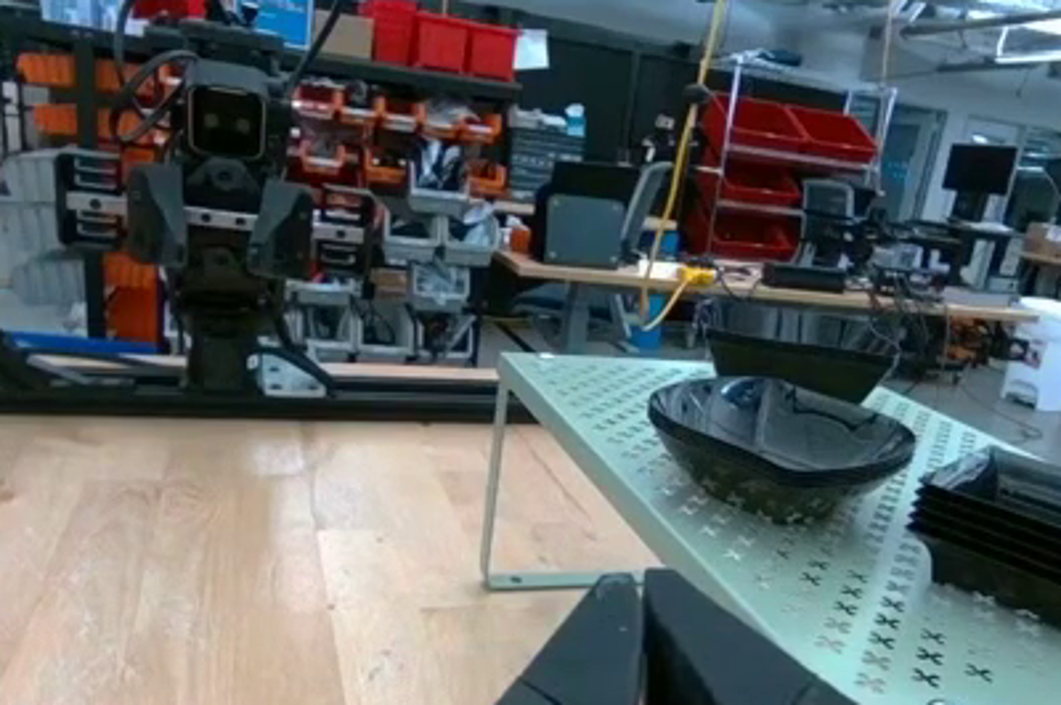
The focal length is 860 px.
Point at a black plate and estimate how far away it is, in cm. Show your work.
Location: (783, 449)
Edge pixels: (647, 409), (880, 483)
Size in pixels = √((880 - 647)² + (483 - 409)²) = 244 px
Real size ≈ 8.1 cm
Depth = focal length · real size / size in pixels = 860 · 8.1 / 244 = 28.5 cm
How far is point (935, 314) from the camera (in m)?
2.88
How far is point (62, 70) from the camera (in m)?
2.54
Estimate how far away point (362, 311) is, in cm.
269.3
